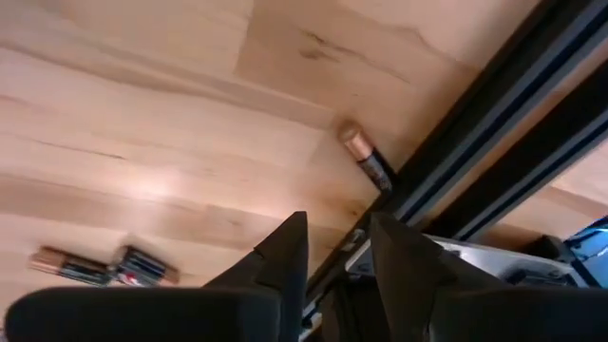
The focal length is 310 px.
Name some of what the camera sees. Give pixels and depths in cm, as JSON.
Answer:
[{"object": "copper-topped battery", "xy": [364, 155], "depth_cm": 16.7}, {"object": "black frame rail", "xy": [492, 140], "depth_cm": 15.6}]

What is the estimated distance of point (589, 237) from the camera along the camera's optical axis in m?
0.26

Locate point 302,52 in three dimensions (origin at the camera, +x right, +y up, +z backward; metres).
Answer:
(-0.002, 0.052, -0.130)

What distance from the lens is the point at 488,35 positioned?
0.13 metres

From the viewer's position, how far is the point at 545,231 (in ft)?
0.81

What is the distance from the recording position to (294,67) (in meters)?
0.14

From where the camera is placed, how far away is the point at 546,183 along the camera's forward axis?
187mm

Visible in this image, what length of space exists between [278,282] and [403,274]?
0.105ft

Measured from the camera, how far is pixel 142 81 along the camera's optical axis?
0.431ft

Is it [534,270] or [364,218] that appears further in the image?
[534,270]

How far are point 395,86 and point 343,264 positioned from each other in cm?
13.0

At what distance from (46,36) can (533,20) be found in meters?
0.20

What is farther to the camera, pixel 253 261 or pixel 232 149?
pixel 232 149

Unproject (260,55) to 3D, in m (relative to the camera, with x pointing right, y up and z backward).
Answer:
(-0.020, 0.050, -0.129)

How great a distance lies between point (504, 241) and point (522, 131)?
0.12 metres

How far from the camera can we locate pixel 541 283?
0.26 meters

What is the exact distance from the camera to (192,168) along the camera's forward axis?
0.551 feet

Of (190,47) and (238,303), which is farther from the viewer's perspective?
(190,47)
